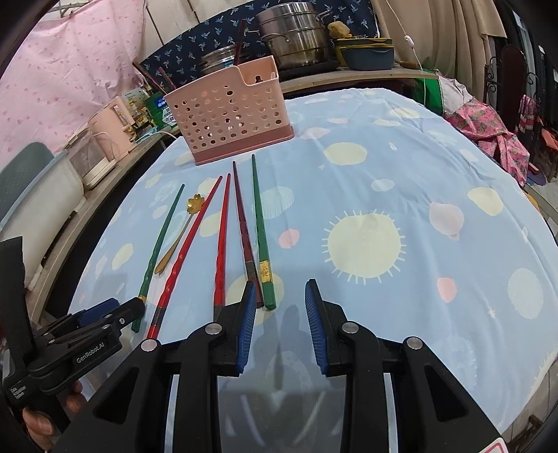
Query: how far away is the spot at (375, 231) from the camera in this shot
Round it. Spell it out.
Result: Six inches
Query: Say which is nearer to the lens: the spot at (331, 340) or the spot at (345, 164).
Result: The spot at (331, 340)
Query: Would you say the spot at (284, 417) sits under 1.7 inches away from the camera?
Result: No
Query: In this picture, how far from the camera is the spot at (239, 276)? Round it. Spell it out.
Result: Seven inches
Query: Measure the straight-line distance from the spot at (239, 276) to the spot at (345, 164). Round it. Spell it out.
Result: Seven inches
